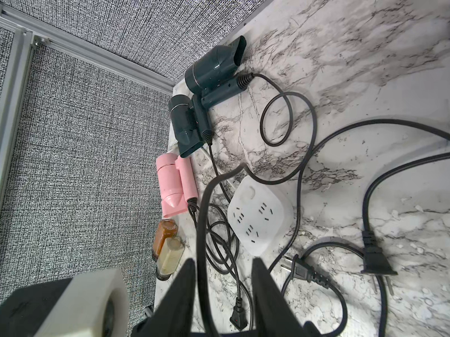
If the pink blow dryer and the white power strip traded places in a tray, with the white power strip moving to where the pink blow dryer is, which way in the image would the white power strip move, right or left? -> left
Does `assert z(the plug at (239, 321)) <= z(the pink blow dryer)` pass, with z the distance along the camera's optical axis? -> yes
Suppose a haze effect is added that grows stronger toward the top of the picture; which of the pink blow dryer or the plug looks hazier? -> the pink blow dryer
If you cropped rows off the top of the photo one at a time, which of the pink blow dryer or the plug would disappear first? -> the pink blow dryer
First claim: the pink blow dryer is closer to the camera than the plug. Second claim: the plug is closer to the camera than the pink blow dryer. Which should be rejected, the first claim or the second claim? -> the first claim
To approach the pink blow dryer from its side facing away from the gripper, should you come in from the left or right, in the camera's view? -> left
